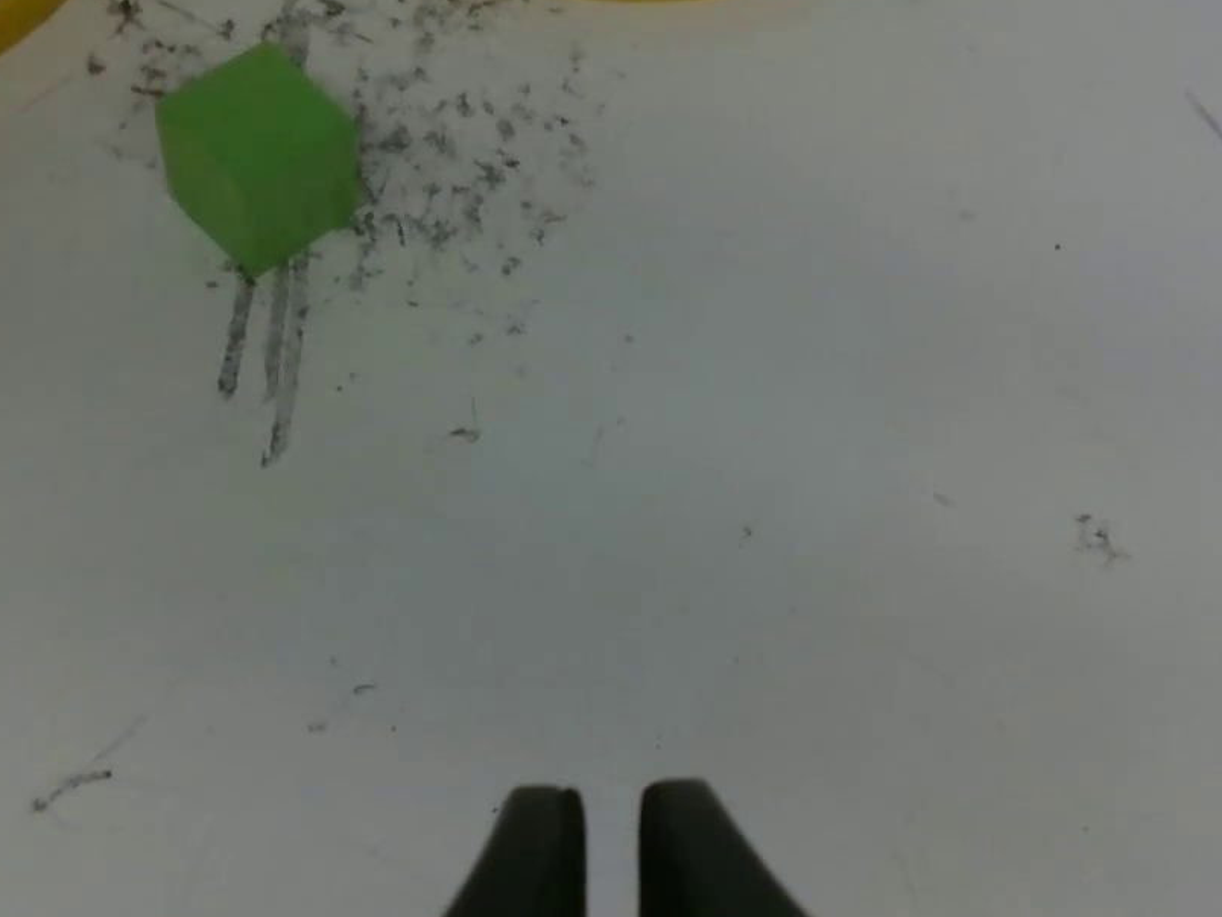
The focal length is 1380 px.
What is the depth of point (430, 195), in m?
0.367
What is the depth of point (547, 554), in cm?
32.3
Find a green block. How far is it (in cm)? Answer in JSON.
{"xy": [259, 139], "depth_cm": 32.3}
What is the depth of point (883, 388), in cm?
35.8
